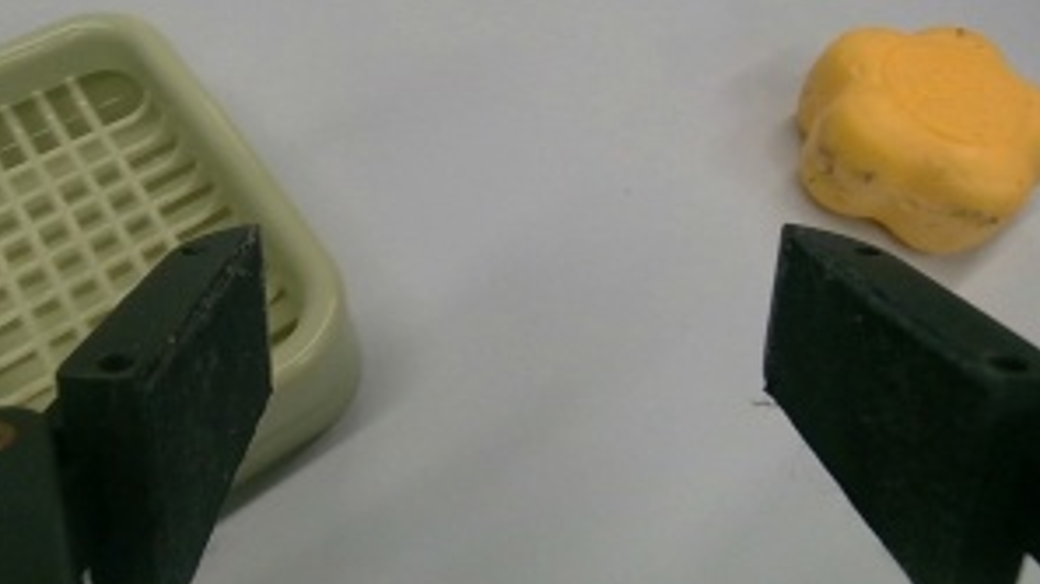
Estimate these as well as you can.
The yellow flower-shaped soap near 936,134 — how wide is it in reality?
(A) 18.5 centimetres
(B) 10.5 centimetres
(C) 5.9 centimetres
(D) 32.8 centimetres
(C)
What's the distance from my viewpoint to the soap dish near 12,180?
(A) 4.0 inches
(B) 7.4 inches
(B)
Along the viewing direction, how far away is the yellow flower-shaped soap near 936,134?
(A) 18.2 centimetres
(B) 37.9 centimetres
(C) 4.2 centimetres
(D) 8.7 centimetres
(A)
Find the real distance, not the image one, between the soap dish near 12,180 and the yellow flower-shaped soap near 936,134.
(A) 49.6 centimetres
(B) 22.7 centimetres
(B)
